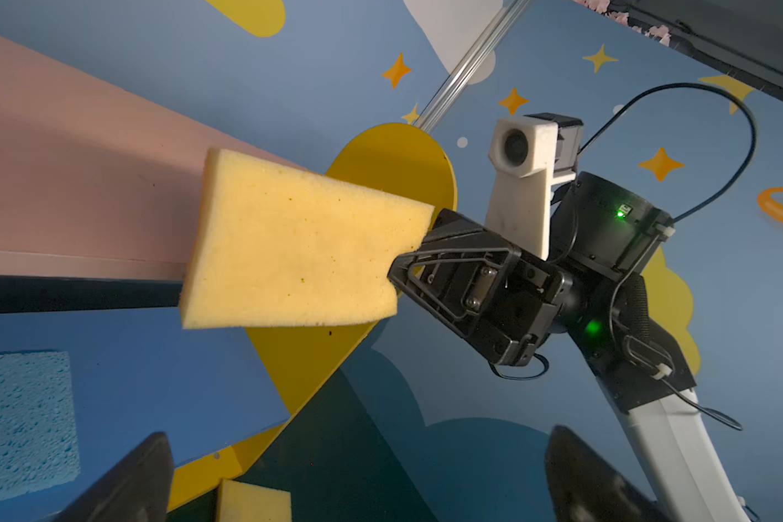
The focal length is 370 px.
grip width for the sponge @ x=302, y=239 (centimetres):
7
